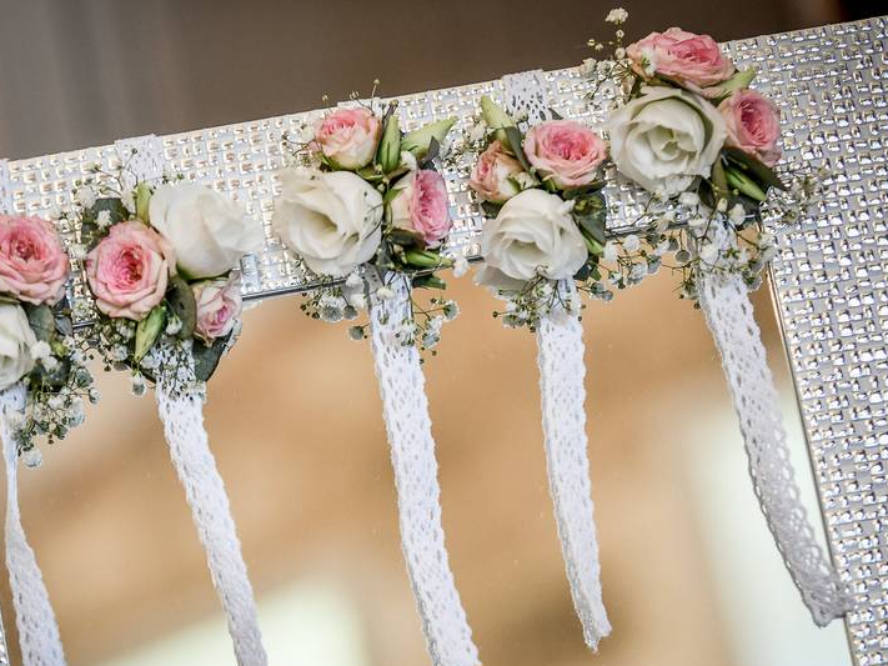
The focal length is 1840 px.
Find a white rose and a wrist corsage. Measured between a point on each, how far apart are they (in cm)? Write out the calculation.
White rose: at (204, 229), depth ~ 72.3 cm
Wrist corsage: at (370, 221), depth ~ 72.3 cm
Gap in the image plane ~ 6.5 cm
Depth gap = 72.3 - 72.3 = 0.0 cm
Total distance = sqrt(gap in the image plane**2 + depth gap**2) = sqrt(6.5**2 + 0.0**2) = 6.5 cm
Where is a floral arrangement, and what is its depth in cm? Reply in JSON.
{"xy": [693, 154], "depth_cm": 73.8}
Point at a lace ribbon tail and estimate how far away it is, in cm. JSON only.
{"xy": [420, 495], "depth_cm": 74.3}
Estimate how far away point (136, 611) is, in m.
0.761
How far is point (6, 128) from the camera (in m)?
0.832
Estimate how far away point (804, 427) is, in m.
0.774
